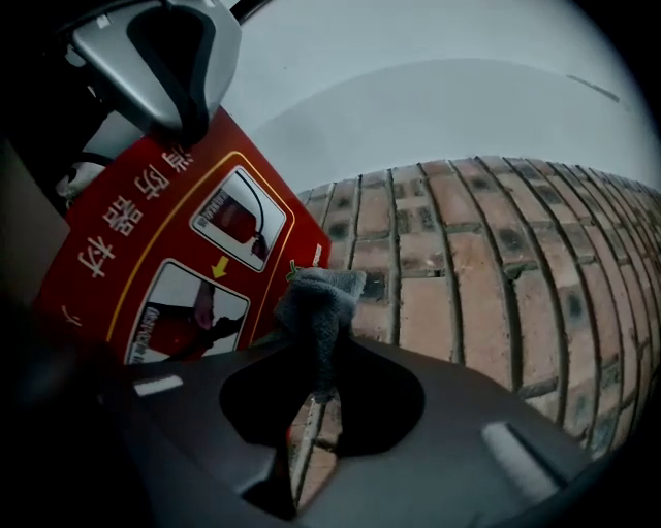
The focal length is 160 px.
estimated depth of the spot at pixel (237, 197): 10 cm
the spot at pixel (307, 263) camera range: 16 cm
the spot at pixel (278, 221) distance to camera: 13 cm
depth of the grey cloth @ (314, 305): 11 cm
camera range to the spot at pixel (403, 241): 19 cm
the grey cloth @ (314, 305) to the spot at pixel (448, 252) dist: 16 cm
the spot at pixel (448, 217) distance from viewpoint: 17 cm
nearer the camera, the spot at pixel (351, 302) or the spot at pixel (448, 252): the spot at pixel (351, 302)
